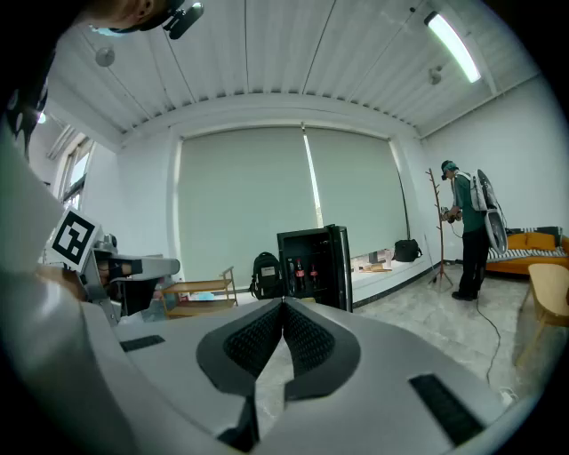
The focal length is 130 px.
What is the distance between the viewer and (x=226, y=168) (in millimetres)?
1471

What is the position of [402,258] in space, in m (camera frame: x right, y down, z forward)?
(1.765, 0.439, 1.628)

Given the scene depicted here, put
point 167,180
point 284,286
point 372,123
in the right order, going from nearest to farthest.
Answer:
point 284,286, point 167,180, point 372,123

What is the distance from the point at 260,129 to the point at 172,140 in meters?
1.18

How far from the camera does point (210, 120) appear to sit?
131.3 cm

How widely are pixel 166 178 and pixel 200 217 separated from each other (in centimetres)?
62.7

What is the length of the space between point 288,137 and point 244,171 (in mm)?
772

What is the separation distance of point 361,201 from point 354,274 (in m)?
1.00

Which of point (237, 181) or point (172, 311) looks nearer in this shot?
point (172, 311)

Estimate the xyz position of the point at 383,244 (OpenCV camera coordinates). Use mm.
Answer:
(1473, 236, 1747)

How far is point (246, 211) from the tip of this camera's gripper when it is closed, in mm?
1464

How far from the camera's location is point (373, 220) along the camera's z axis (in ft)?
5.68

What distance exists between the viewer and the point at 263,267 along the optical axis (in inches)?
52.23

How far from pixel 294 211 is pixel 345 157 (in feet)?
3.73

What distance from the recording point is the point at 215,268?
4.591ft

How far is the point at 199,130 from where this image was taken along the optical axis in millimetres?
1380

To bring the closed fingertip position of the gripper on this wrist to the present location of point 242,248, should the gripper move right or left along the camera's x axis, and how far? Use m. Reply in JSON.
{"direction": "left", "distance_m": 0.476}

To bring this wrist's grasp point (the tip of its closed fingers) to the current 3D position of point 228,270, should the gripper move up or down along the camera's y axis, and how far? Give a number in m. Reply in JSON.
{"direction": "down", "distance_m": 0.332}

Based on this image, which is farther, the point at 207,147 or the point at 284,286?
the point at 207,147

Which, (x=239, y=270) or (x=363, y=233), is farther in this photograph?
(x=363, y=233)

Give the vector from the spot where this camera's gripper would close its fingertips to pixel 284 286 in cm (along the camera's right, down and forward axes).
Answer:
(0.4, 31.6, 71.5)

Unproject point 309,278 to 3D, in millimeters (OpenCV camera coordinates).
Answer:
(211, 428, 1111)

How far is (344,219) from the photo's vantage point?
1655 millimetres

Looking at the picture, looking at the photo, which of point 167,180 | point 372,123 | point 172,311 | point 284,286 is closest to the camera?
point 284,286

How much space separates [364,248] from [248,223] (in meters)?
1.55

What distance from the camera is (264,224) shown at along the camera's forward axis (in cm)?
150.7

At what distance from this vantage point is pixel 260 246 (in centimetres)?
148.9
